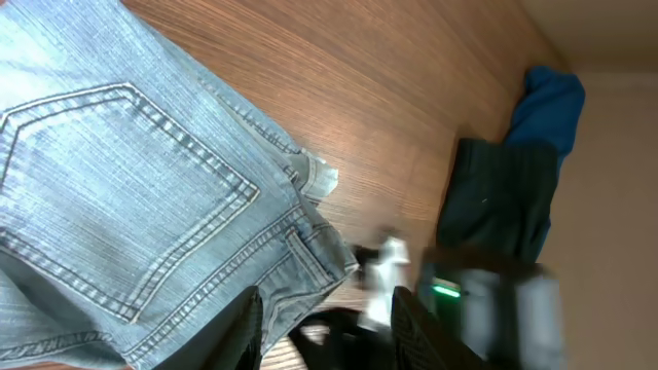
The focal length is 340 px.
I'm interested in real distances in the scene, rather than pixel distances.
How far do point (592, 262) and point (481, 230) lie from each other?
328 mm

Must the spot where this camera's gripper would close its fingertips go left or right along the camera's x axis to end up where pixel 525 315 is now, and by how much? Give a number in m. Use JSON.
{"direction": "right", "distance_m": 0.106}

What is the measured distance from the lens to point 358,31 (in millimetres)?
363

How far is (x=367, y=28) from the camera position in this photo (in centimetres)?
37.0

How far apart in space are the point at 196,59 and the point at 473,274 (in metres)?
0.259

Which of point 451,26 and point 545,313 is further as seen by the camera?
point 451,26

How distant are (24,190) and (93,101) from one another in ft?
0.227

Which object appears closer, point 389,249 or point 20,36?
point 20,36

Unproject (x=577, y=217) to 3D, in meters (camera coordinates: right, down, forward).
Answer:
(0.522, 0.067, 0.697)

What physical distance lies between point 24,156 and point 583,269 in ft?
2.858

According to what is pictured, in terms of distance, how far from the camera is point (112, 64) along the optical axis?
221mm

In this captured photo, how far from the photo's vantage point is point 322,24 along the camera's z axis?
0.335m

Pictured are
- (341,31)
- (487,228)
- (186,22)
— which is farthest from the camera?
(487,228)

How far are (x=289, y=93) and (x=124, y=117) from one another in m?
0.149

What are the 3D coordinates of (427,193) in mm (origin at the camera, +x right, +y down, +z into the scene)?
(142, 12, 489)

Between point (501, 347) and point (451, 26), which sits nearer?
point (501, 347)

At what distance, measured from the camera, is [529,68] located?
24.17 inches

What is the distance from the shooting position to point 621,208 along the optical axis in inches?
25.61

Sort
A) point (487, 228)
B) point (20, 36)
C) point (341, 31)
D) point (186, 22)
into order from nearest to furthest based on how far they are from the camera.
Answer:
point (20, 36)
point (186, 22)
point (341, 31)
point (487, 228)

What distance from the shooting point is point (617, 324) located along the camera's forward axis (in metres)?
0.628

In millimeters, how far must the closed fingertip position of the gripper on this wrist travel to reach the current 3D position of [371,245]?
347

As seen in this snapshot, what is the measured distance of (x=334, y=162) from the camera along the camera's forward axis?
1.231 ft

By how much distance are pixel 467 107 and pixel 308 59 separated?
0.294m

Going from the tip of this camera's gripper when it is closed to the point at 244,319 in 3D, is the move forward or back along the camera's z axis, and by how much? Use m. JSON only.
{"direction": "back", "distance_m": 0.020}

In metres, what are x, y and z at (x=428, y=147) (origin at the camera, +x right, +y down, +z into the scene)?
(0.139, -0.054, 0.472)

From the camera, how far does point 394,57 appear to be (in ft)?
1.317

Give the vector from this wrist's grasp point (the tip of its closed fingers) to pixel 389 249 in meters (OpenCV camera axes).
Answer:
(0.054, 0.023, 0.204)
